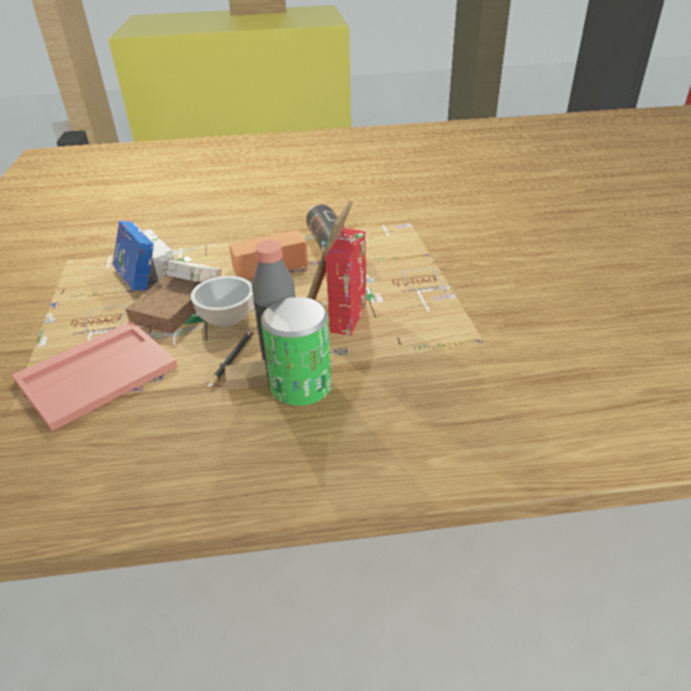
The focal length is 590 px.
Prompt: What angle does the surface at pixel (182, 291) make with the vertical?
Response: 90°.

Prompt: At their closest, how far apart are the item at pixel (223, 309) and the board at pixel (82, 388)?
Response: 6.9 centimeters.

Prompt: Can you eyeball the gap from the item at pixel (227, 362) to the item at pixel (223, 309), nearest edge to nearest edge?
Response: 2.2 centimeters.

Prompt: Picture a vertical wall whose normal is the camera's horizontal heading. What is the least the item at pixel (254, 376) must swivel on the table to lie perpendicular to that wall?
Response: 80°.

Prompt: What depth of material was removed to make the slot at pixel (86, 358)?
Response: 0.6 centimeters.

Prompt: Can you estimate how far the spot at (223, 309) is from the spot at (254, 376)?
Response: 12.6 centimeters.

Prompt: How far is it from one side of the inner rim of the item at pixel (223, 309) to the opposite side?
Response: 7.7 centimeters.

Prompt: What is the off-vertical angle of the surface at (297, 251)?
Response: 1°.

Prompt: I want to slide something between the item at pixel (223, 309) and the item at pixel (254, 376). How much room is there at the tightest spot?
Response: 9.2 centimeters.

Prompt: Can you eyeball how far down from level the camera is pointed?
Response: 38°.

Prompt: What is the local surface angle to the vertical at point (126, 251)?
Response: 23°.

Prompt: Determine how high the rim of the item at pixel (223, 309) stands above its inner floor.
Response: 3.9 centimeters.

